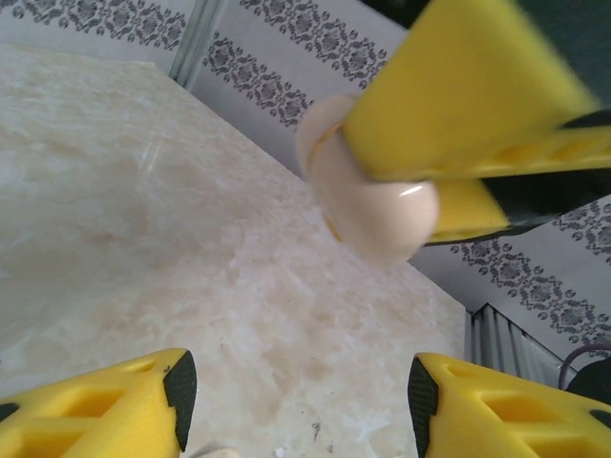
the point at (463, 173) depth value - 7.8 cm.
the point at (474, 17) depth value - 6.1 cm.
extra depth of the point at (137, 78) over the point at (510, 165) - 53.7 cm.
